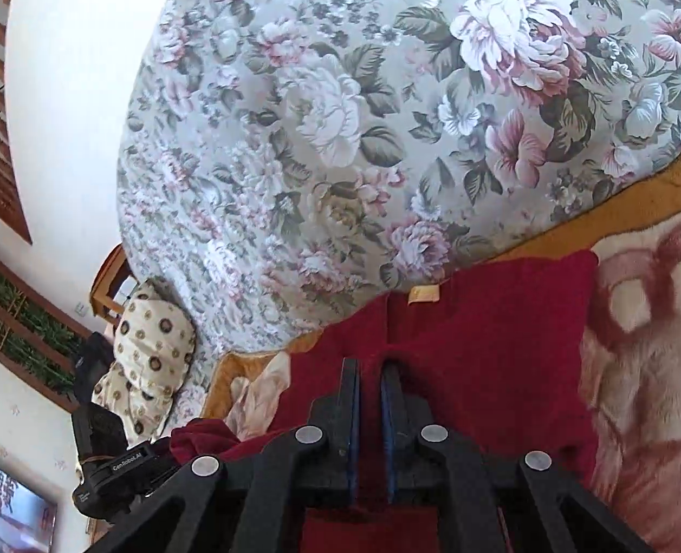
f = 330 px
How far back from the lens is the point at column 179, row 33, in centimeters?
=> 33.2 centimeters
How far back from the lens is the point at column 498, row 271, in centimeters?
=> 29.2 centimeters
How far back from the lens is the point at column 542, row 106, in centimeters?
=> 21.7 centimeters
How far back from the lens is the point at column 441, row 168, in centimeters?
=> 30.2 centimeters
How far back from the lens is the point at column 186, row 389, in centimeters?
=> 73.9 centimeters
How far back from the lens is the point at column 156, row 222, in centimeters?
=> 65.2 centimeters
